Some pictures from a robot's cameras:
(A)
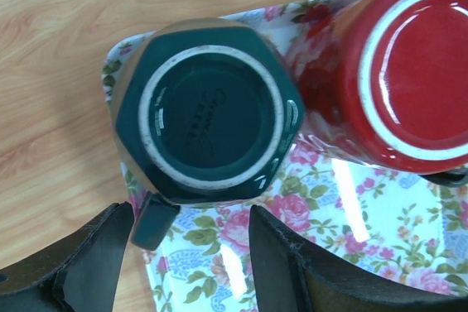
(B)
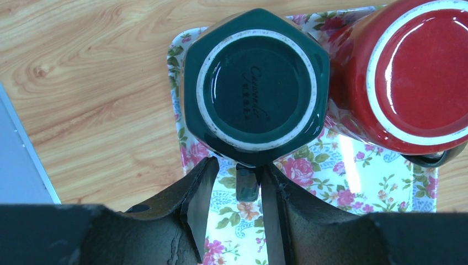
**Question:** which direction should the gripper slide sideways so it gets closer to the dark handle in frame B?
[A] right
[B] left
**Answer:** [A] right

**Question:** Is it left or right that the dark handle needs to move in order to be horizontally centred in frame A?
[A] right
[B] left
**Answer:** [A] right

